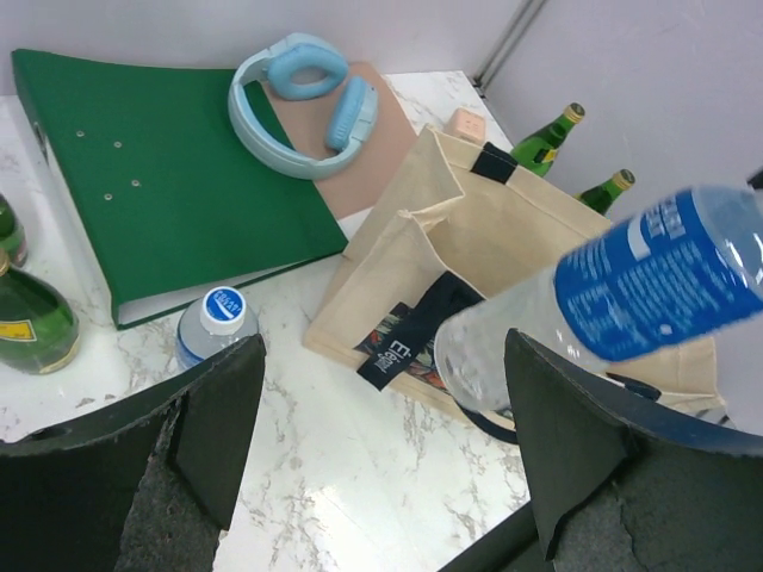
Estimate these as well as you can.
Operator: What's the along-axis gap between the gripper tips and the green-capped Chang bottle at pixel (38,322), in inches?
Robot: 5.2 inches
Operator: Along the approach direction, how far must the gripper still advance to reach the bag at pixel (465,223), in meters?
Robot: 0.300 meters
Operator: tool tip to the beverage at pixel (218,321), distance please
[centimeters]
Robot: 20.6 centimeters
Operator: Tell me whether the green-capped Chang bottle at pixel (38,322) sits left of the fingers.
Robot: yes
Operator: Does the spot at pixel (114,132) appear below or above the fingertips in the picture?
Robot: above
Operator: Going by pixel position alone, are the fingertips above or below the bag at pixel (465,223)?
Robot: below
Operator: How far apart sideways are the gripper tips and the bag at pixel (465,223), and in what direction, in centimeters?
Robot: right by 8.7 centimeters
